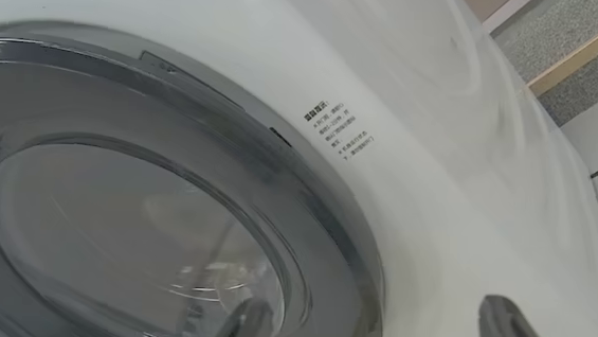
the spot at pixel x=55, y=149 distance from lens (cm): 48.1
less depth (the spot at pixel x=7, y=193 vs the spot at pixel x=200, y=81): spot at pixel x=200, y=81
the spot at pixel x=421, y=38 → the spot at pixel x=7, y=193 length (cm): 43.3
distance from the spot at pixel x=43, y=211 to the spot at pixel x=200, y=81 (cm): 28.6
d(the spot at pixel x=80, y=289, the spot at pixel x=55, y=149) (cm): 22.9
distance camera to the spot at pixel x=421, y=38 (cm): 51.3
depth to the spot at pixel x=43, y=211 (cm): 56.9
